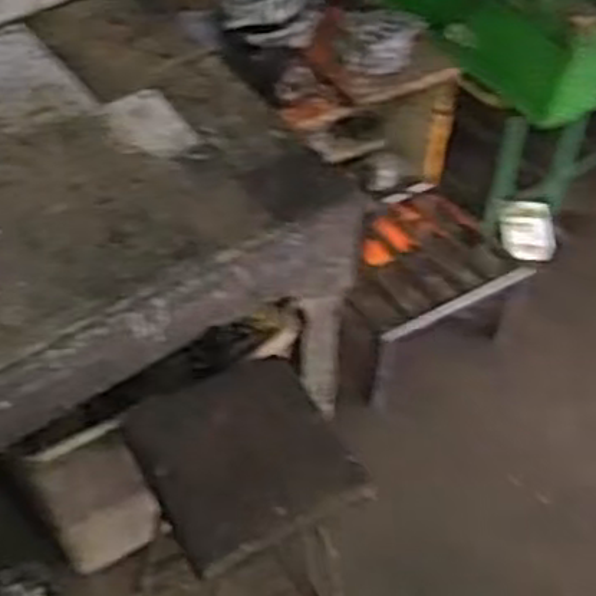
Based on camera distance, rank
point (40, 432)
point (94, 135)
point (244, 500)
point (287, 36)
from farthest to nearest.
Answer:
1. point (287, 36)
2. point (94, 135)
3. point (40, 432)
4. point (244, 500)

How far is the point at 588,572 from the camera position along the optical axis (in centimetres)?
167.1

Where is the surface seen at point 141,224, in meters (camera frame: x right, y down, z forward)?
(-0.250, -0.117, 1.538)

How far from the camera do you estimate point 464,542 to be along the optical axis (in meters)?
1.611

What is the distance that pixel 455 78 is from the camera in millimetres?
1966

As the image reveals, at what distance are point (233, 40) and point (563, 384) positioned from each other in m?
0.933

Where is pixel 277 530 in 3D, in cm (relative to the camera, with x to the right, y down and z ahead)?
(-2.6, 28.9, 122.9)

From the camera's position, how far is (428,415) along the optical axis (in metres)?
1.924

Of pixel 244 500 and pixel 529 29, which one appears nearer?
pixel 244 500

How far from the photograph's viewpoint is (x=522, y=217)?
91.22 inches

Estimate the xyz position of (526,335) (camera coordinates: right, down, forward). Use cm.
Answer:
(46.9, 7.5, 203.6)

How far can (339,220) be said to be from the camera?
149.7 cm

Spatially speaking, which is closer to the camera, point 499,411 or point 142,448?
point 142,448

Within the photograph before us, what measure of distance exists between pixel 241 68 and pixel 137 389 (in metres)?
0.632

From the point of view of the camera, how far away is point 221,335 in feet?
4.806

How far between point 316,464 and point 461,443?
2.216ft

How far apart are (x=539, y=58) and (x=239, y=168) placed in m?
0.700

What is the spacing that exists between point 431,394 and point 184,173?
71.8 centimetres

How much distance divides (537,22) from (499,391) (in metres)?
0.710

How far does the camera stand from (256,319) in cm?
147.2

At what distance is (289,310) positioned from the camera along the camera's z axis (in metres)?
1.524

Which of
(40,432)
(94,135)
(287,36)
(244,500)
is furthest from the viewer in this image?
(287,36)
